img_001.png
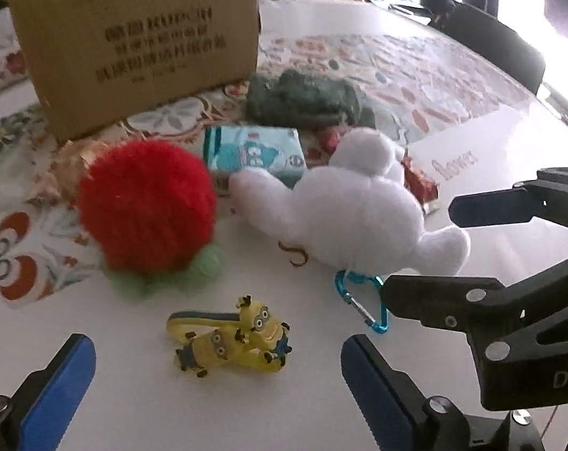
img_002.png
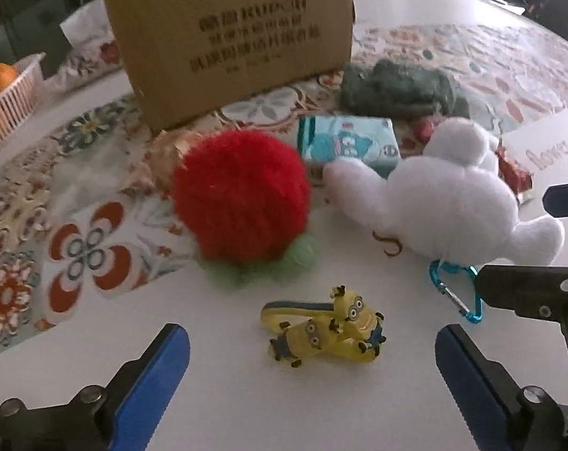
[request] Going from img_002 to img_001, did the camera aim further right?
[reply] yes
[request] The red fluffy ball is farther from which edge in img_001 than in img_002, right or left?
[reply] right
